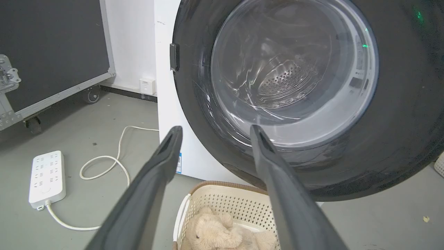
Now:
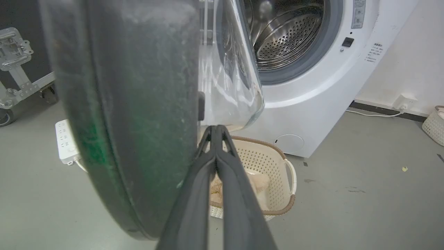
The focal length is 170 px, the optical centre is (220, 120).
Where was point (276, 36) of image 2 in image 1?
[277, 73]
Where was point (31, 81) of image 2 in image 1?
[14, 110]
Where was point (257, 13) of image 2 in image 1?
[258, 51]
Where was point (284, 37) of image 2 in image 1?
[285, 74]
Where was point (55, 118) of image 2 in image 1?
[35, 152]
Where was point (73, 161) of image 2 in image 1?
[44, 206]
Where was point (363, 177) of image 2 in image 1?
[381, 230]
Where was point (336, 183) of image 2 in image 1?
[352, 240]
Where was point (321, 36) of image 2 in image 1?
[331, 76]
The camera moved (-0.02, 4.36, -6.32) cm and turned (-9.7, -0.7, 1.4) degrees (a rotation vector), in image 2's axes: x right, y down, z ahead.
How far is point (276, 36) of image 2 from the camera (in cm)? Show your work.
Match in image 1: (277, 73)
Lens distortion: small
Corrected for the turn = (277, 73) rotated by (9.7, 0.7, -1.4) degrees = (282, 38)
Disparity in x = 282 − 276 = 6 px, too small to triangulate
Depth ≈ 77.5 cm
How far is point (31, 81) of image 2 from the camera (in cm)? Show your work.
Match in image 1: (14, 110)
Lens distortion: too large to triangulate
Depth ≈ 67.1 cm
